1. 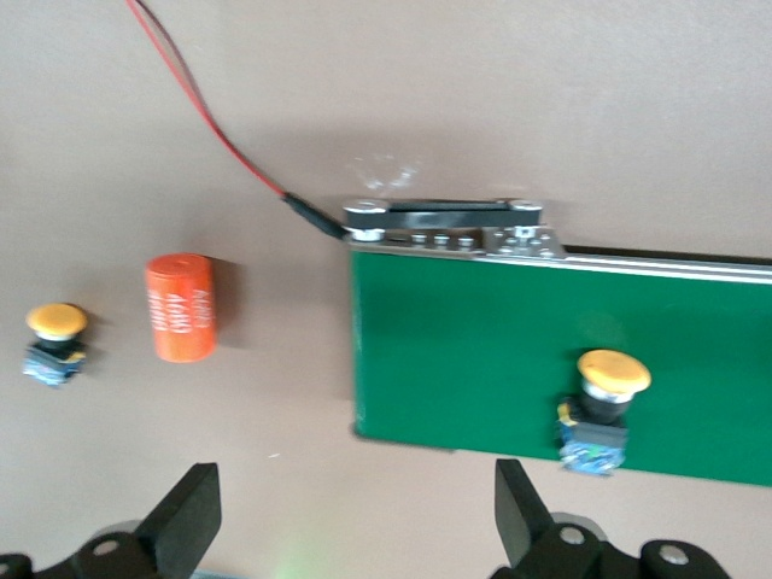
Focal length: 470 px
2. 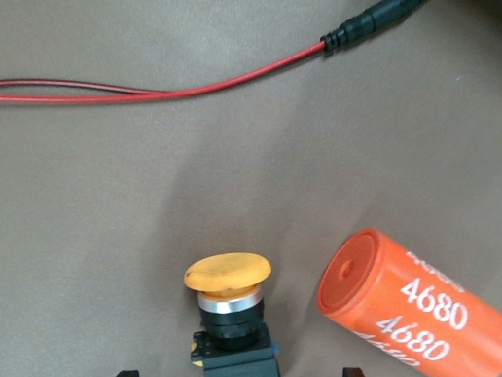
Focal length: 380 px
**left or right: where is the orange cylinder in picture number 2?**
right

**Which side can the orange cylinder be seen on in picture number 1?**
left

